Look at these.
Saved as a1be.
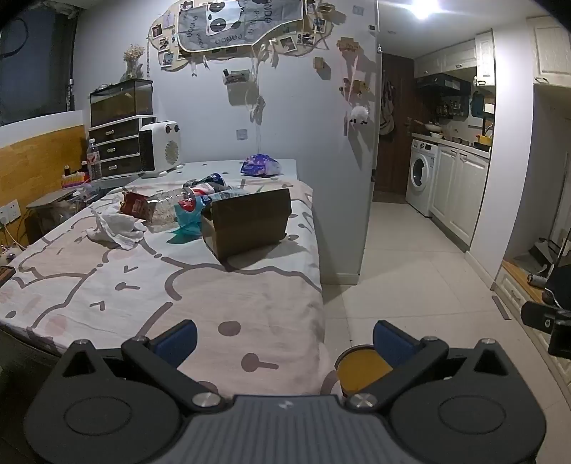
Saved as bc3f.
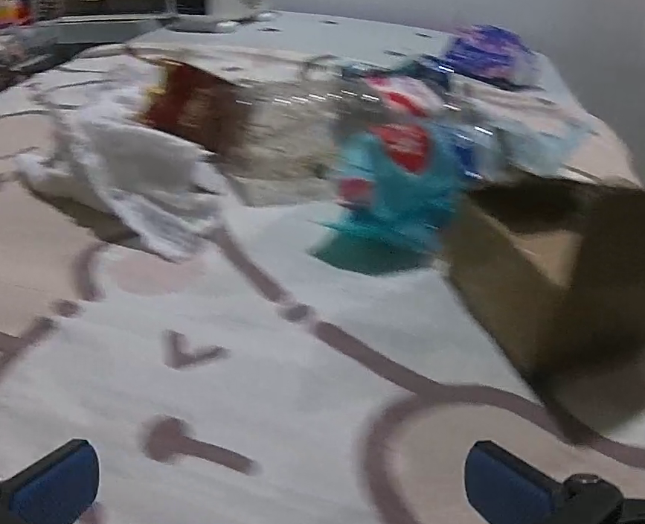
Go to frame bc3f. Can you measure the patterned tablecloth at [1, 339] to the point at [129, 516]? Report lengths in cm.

11.9

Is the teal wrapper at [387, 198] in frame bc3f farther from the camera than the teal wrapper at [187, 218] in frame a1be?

no

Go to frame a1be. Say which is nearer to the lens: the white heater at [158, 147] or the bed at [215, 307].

bed

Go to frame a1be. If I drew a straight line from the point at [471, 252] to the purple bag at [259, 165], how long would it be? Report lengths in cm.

190.3

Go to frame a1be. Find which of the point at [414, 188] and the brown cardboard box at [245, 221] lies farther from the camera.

point at [414, 188]

